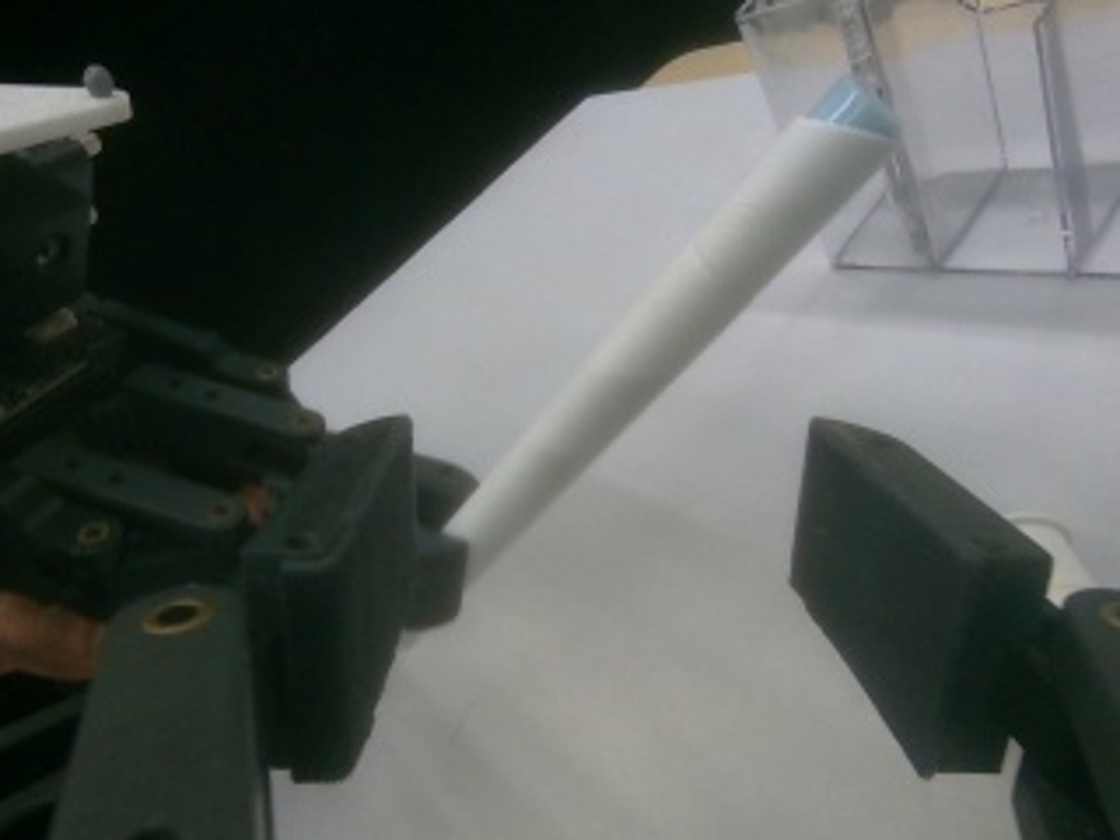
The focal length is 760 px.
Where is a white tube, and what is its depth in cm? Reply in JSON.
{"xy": [824, 155], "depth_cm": 9.4}
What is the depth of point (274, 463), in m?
0.177
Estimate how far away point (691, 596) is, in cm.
21.8
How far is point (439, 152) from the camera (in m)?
1.232
